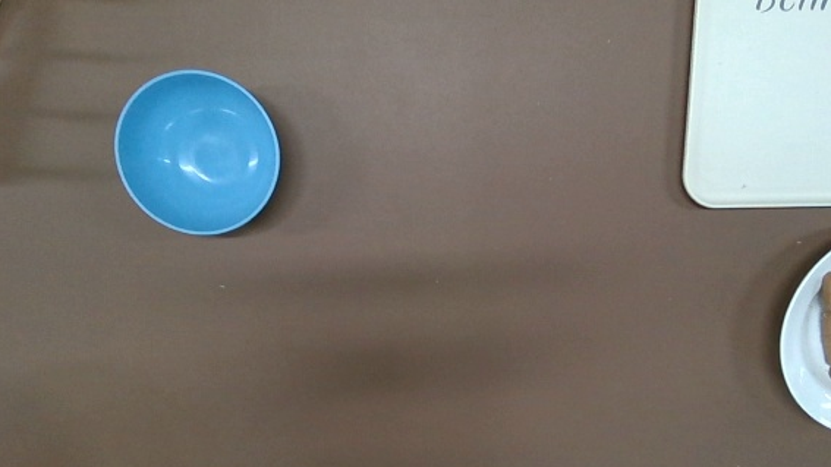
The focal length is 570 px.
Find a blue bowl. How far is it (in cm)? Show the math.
Position in the image: (195, 145)
Endpoints: (116, 152), (279, 152)
Size in pixels = 279 - 116 = 163 px
True size: about 13.0 cm
Distance = focal length * true size / size in pixels = 570 * 13.0 / 163 = 45.5 cm
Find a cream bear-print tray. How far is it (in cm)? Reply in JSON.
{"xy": [795, 63], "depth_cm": 52.2}
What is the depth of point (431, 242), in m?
0.543
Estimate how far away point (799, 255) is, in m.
0.563
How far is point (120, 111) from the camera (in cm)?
50.5
